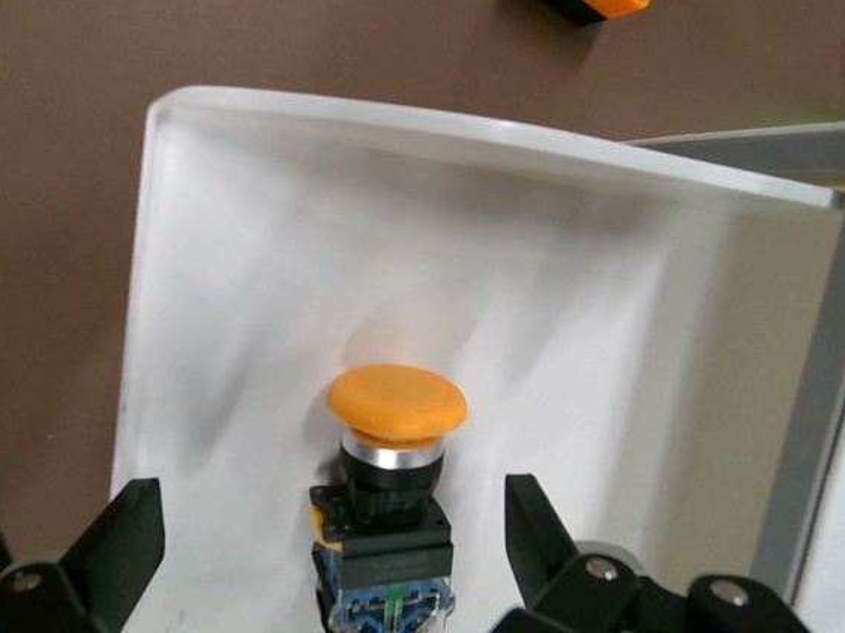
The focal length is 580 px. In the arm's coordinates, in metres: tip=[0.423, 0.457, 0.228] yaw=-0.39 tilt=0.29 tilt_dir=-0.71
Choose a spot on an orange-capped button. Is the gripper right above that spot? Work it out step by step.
Orange-capped button: at (395, 489)
Going straight down, the gripper lands at: (310, 428)
Gap right in the picture ≈ 0.024 m
Gap up in the picture ≈ -0.015 m
Picture right, in the arm's axes = (cos(yaw), sin(yaw)) = (cos(-0.39), sin(-0.39)) = (0.925, -0.380)
Picture up, in the arm's axes = (-sin(yaw), cos(yaw)) = (0.380, 0.925)
Move = gap right × picture right + gap up × picture up = 0.024 × (0.925, -0.380) + (-0.015) × (0.380, 0.925) = (0.017, -0.023) m
Target = tip + move = (0.423, 0.457) + (0.017, -0.023) = (0.440, 0.434) m
Length of the move = √(0.017² + (-0.023)²) = 0.029 m
Lined up (within 0.02 m)? 0.029 ≥ 0.02, so no
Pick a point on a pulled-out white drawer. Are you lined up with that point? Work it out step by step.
Pulled-out white drawer: at (234, 302)
Going straight down, the gripper lands at: (310, 428)
Gap right in the picture ≈ -0.023 m
Gap up in the picture ≈ 0.049 m
Picture right, in the arm's axes = (cos(yaw), sin(yaw)) = (cos(-0.39), sin(-0.39)) = (0.925, -0.380)
Picture up, in the arm's axes = (-sin(yaw), cos(yaw)) = (0.380, 0.925)
Move = gap right × picture right + gap up × picture up = -0.023 × (0.925, -0.380) + 0.049 × (0.380, 0.925) = (-0.003, 0.054) m
Target = tip + move = (0.423, 0.457) + (-0.003, 0.054) = (0.420, 0.511) m
Length of the move = √((-0.003)² + 0.054²) = 0.054 m
Lined up (within 0.02 m)? 0.054 ≥ 0.02, so no
